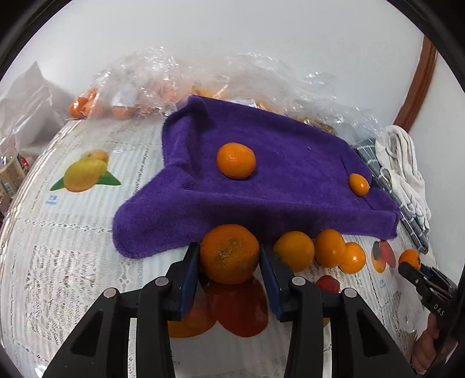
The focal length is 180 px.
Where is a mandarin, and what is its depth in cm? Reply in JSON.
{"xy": [236, 160], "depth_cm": 16.7}
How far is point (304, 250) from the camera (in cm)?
12.1
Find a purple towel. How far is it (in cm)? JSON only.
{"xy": [279, 186], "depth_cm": 19.6}
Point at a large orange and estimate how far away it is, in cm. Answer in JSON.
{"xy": [230, 253], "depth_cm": 10.2}
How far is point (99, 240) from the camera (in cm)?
10.9
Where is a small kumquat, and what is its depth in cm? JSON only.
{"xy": [359, 185], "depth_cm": 23.1}
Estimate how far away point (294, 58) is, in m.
0.271
